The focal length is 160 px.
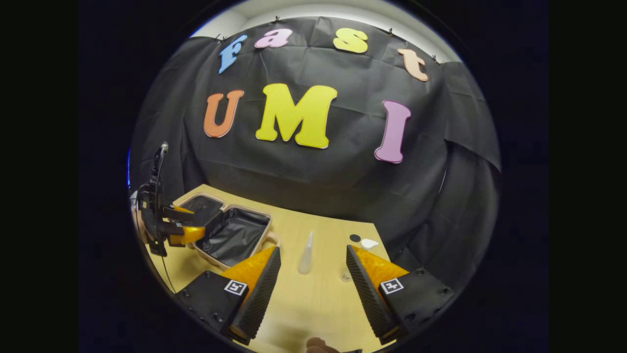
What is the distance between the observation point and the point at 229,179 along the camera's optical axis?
2.868 feet

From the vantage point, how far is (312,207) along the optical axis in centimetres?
85.5

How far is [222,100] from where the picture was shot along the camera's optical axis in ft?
2.311

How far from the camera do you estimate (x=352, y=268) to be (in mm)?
121

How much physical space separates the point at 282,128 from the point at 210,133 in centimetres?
49.2

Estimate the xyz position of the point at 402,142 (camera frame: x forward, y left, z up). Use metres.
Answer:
(0.666, -0.443, 0.267)

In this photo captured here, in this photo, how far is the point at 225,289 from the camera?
0.209 feet

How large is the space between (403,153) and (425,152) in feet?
0.459

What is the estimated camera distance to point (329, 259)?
560 mm

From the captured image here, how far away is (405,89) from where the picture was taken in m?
0.548

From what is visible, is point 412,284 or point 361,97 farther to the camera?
point 361,97

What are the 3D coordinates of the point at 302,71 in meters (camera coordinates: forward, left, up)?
(0.587, 0.045, 0.672)

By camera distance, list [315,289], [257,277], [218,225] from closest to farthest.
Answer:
[257,277] → [315,289] → [218,225]

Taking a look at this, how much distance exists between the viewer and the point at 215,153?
830mm

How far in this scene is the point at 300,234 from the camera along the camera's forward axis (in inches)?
26.86

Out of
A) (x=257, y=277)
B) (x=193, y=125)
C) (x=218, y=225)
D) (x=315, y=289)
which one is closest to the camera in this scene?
(x=257, y=277)

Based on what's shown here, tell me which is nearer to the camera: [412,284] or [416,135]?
[412,284]

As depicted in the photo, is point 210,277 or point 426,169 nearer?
point 210,277

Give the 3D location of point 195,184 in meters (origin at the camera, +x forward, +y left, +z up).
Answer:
(0.959, 0.858, 0.055)

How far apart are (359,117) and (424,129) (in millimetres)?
360

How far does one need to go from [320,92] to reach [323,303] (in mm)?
932

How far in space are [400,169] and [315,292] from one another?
71.9 cm

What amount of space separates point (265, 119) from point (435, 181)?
0.994 meters
